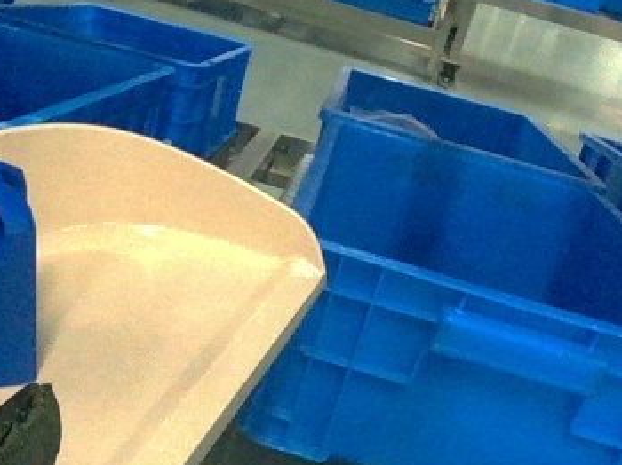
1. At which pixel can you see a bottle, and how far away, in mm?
No bottle in this image.
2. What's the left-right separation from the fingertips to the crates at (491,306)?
125 millimeters right.
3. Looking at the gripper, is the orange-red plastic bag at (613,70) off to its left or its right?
Can't see any orange-red plastic bag.
